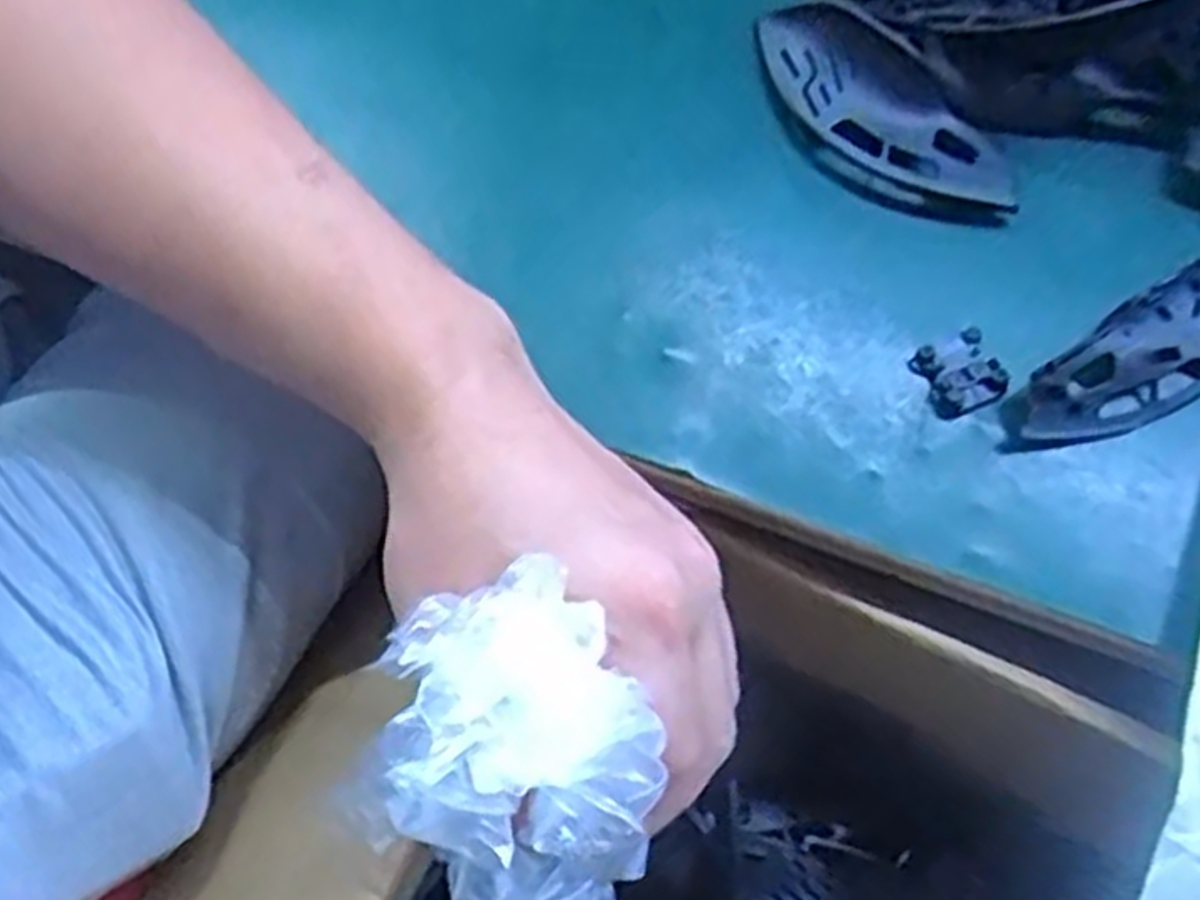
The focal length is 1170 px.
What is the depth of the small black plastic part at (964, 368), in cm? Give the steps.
Opposite edges: (928, 344), (970, 414)
Actual size: about 2.6 cm
Apparent size = sqrt((970 - 928)^2 + (414 - 344)^2) = 82 px
Distance = focal length * actual size / apparent size = 1170 * 2.6 / 82 = 37.1 cm
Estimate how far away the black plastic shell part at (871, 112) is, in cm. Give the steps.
Opposite edges: (776, 9), (991, 224)
Actual size: about 10.0 cm
Apparent size = sqrt((991 - 776)^2 + (224 - 9)^2) = 304 px
Distance = focal length * actual size / apparent size = 1170 * 10.0 / 304 = 38.5 cm
